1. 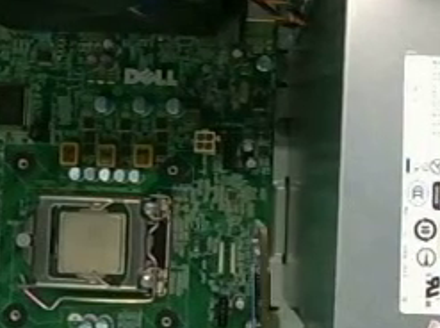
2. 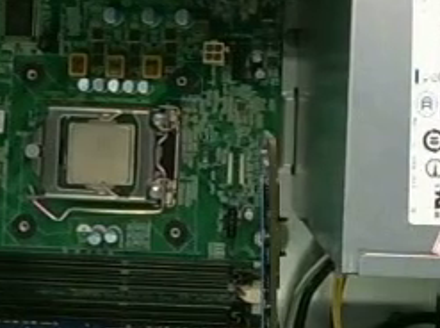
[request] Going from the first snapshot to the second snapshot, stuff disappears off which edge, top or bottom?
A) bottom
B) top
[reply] B)
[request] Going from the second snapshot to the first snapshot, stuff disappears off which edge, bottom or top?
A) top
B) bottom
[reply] B)
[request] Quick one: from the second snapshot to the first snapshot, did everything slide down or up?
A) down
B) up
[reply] A)
